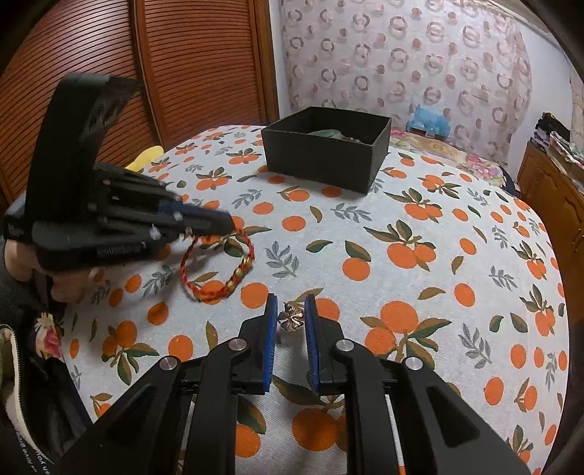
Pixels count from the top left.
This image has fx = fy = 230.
Which is nearest the camera out of the spot at [110, 305] and the spot at [128, 226]? Tell me briefly. Answer: The spot at [128, 226].
ok so the spot at [381, 350] and the spot at [312, 218], which one is further away from the camera in this shot
Answer in a sentence. Answer: That would be the spot at [312, 218].
i need the depth for the spot at [253, 241]
Round it. Tell me briefly. Answer: Maybe 19 cm.
How much distance separates the camera from the spot at [314, 438]? Round it. Answer in a sentence. Answer: It's 9 cm away.
Say how far the spot at [312, 218] is from the spot at [314, 438]. Round it. Tell me briefly. Answer: Estimated: 17 cm.
What's the distance from my viewpoint to the spot at [460, 146]? Round it. Answer in a sentence. Answer: The camera is 140 cm from the spot at [460, 146].
